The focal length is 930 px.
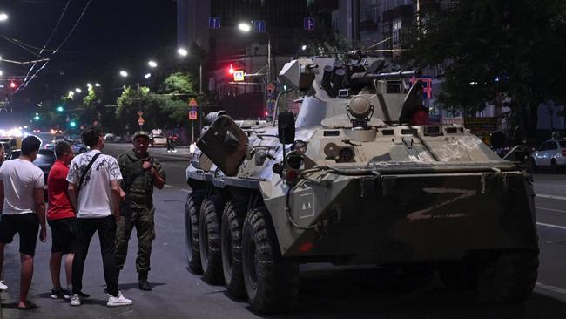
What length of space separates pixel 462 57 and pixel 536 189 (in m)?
14.5

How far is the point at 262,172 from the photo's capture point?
9.91 metres

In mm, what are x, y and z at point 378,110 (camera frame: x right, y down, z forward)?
(1112, -574, 10883)

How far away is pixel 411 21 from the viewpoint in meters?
52.2

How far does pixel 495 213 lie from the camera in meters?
8.95

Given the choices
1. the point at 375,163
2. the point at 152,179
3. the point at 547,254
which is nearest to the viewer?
the point at 375,163

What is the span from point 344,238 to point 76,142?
50007 millimetres

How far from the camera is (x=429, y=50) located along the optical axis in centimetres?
4231

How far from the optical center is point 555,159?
1620 inches

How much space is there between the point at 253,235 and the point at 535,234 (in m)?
2.79

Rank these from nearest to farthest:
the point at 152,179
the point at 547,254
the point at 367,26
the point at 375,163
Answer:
the point at 375,163
the point at 152,179
the point at 547,254
the point at 367,26

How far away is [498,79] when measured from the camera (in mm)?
42000

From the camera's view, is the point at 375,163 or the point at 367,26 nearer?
the point at 375,163

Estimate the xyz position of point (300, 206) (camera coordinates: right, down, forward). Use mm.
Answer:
(167, 436, 8734)

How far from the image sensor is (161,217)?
68.0 ft

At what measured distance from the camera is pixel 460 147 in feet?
31.5

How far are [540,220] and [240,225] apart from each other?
10.6 metres

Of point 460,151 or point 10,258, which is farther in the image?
point 10,258

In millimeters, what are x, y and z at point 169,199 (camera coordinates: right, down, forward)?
(-3183, 1110, 26141)

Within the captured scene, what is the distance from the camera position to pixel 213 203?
11.7 metres

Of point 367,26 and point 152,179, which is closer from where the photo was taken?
point 152,179

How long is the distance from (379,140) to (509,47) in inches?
1279

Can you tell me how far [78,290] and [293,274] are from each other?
256 centimetres
